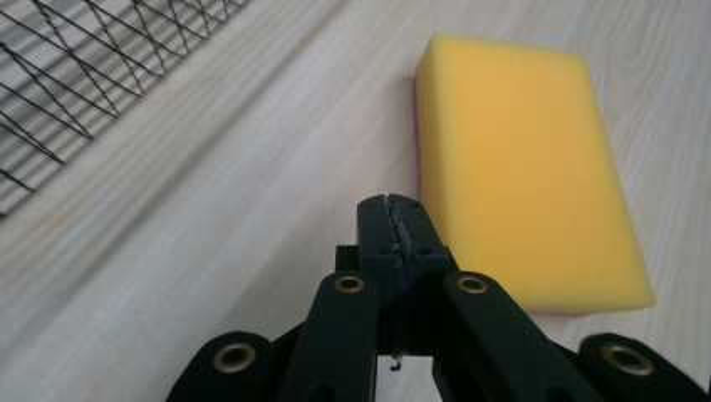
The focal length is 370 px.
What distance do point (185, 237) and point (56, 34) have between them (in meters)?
0.108

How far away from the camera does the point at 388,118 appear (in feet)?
0.547

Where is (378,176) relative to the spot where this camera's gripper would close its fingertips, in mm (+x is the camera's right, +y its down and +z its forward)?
(0, -18, 42)

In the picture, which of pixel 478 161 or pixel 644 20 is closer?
pixel 478 161

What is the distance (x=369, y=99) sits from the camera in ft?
0.553

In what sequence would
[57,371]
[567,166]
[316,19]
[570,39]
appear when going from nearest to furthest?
[57,371], [567,166], [316,19], [570,39]

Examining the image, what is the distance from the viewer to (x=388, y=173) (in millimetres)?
157

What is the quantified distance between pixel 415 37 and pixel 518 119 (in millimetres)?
76

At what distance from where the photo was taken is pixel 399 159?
0.160 metres

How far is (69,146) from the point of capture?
13.9cm

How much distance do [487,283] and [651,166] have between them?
0.551 ft

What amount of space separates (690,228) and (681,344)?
5.6 cm

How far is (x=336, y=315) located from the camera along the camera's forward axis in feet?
0.204

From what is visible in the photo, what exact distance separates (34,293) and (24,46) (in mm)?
106

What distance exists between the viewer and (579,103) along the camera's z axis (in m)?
0.150

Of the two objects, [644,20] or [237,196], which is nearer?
[237,196]

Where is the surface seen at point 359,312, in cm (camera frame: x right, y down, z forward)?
(0.1, 1.9, 6.3)

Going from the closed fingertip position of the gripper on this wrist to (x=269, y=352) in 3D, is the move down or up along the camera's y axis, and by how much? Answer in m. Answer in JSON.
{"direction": "down", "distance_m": 0.016}

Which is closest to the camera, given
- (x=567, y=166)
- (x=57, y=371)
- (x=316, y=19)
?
(x=57, y=371)

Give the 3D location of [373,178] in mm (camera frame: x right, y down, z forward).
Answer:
(7, -10, 155)

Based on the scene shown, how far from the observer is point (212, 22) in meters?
0.171

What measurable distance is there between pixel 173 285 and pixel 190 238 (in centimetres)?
1.7

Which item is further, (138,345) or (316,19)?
(316,19)

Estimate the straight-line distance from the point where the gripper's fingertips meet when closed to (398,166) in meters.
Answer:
0.051

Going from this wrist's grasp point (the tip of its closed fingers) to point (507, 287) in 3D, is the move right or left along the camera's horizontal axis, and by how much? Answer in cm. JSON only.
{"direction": "right", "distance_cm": 4.0}

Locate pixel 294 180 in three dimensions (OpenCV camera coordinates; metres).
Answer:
(-0.025, -0.009, 0.149)

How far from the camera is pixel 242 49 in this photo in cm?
16.8
